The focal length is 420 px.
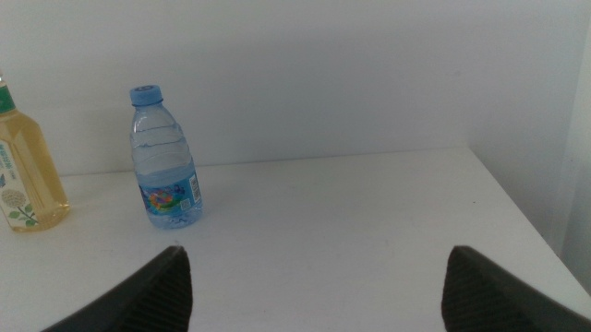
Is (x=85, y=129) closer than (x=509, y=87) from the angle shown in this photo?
No

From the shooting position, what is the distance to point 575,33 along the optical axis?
1.844 feet

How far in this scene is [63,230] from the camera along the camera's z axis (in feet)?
1.739

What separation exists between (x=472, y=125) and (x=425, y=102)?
82 millimetres

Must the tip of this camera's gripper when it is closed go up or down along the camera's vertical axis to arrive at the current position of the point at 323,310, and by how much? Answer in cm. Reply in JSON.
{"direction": "down", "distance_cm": 9.0}

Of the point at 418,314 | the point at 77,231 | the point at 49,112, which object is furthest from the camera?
the point at 49,112

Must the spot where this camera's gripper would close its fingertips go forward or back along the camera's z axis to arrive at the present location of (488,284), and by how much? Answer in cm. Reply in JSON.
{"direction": "back", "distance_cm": 2.5}

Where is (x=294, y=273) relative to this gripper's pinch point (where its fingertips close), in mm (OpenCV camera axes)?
(-3, 71, 289)

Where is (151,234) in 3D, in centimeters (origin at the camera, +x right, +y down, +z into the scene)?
(-16.4, 8.0, 50.0)

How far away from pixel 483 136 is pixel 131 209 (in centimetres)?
52.1

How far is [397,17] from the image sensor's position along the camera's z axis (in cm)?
56.1

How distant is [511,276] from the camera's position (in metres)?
0.097

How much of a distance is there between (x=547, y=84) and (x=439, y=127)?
0.156 meters

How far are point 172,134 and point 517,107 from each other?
0.488m

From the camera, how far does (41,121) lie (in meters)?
0.646

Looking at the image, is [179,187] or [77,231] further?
[77,231]

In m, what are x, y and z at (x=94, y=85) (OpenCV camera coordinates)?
(-0.287, -0.122, 0.618)

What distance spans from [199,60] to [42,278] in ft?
1.109

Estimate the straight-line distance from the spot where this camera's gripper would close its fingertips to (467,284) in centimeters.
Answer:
4.0

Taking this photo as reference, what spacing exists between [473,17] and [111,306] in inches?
23.49

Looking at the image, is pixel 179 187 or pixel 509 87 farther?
pixel 509 87

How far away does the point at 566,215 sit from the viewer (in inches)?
25.51

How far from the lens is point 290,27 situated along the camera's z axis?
57.1 cm

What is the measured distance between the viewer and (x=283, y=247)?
1.472 feet

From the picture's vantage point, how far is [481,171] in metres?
0.570

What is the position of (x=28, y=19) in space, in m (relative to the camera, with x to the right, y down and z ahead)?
(-0.361, -0.205, 0.578)

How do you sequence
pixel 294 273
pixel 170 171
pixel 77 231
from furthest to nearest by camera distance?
pixel 77 231 → pixel 170 171 → pixel 294 273
